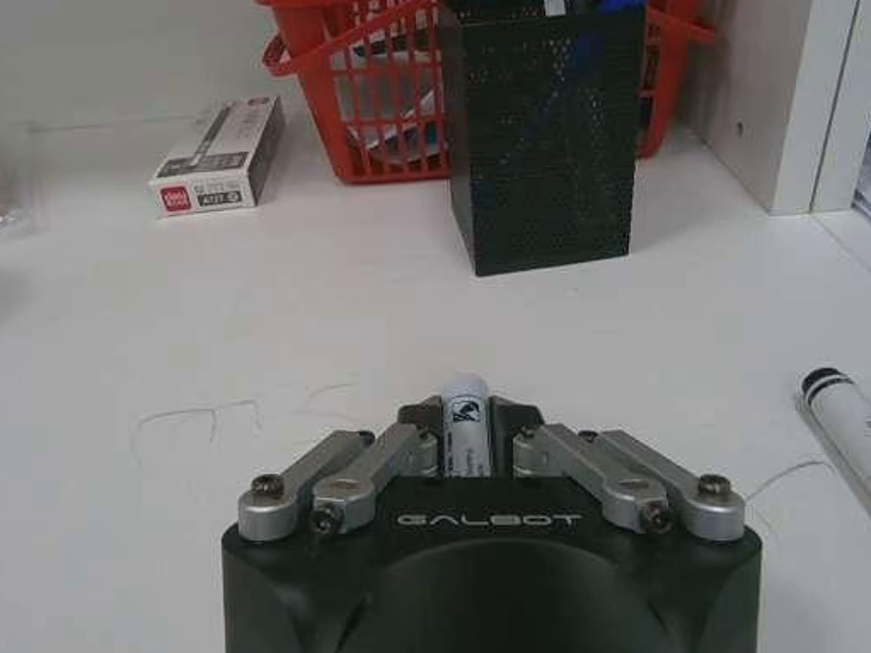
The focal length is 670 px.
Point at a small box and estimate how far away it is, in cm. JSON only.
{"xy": [215, 167], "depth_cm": 38.6}
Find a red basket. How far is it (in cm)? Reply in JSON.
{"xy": [357, 12], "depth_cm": 32.8}
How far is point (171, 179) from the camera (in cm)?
37.9
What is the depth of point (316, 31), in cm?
33.5
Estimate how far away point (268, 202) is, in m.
0.394
